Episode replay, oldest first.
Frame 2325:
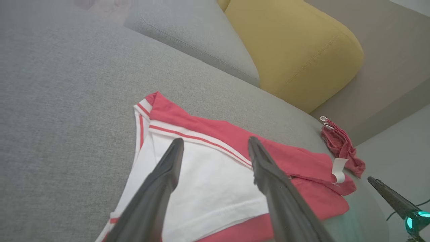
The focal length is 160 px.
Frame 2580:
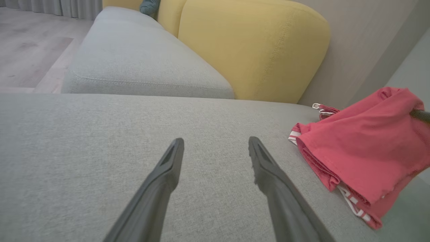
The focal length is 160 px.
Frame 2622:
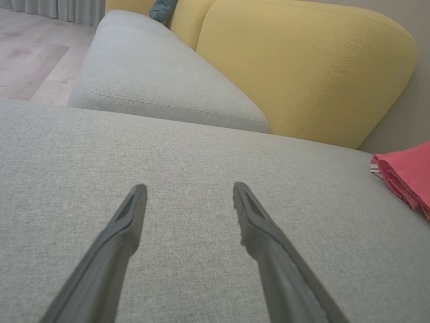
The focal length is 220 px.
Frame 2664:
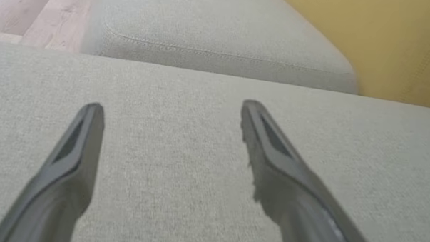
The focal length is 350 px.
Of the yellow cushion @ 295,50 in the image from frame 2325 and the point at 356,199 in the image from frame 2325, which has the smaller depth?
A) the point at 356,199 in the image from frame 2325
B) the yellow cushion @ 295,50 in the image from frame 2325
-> A) the point at 356,199 in the image from frame 2325
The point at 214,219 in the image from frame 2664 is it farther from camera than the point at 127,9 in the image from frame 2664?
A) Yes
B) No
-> B) No
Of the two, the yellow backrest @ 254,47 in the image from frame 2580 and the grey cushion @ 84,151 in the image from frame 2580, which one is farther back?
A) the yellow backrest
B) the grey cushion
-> A) the yellow backrest
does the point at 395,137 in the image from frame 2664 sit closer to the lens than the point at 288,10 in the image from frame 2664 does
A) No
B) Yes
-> B) Yes
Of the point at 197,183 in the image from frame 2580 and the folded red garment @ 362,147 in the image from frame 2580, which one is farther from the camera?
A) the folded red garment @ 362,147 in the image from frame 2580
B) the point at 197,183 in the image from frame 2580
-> A) the folded red garment @ 362,147 in the image from frame 2580
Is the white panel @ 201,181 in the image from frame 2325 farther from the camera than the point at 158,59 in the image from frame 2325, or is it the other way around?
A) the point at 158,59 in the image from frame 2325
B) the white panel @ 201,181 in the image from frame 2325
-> A) the point at 158,59 in the image from frame 2325
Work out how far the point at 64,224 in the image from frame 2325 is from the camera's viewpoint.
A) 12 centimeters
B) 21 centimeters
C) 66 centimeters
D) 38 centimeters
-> A) 12 centimeters
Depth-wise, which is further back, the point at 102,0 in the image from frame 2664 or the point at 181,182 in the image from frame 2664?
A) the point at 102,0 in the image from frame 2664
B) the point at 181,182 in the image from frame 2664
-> A) the point at 102,0 in the image from frame 2664
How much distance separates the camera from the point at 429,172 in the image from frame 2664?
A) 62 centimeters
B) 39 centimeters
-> B) 39 centimeters
